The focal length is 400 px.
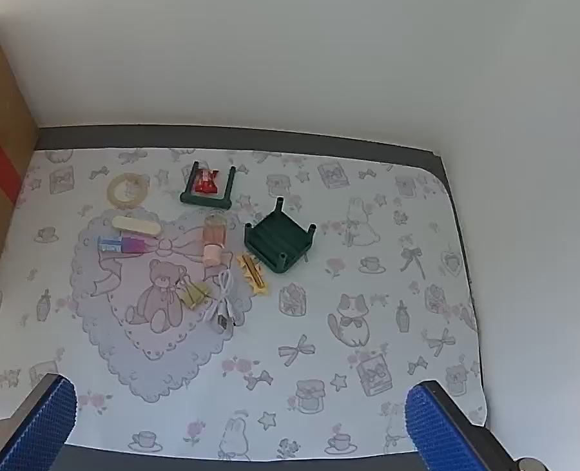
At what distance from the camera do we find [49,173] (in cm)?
44.3

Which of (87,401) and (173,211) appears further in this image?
(173,211)

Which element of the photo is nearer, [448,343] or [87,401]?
[87,401]

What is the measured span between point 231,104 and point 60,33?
0.253 metres

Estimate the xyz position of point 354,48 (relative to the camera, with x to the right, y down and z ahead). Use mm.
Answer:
(87, -235, 455)

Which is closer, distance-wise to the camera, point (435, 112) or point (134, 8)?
point (134, 8)

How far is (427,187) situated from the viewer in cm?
56.1

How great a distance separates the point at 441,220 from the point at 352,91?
215 mm

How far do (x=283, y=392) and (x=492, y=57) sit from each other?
1.594 feet

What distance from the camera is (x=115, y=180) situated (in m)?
0.459

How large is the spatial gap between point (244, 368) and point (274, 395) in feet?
0.139

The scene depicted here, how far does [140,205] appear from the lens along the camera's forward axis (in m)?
0.449

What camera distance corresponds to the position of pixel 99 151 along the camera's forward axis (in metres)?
0.478

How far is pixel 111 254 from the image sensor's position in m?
0.408

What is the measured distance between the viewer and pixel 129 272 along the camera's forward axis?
0.402 metres

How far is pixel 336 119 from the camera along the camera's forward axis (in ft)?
1.834

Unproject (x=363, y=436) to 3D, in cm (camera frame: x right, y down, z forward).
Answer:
(8.5, 21.1, 38.0)

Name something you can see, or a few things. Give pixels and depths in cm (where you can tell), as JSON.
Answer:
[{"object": "printed mat", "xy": [367, 361], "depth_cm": 42.6}, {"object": "peach bottle", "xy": [214, 240], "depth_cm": 45.0}, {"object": "upturned green stool", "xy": [278, 243], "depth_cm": 45.0}, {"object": "pale ring", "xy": [127, 190]}, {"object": "white cable", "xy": [221, 304]}, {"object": "cream stick", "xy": [136, 226], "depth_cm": 42.8}]
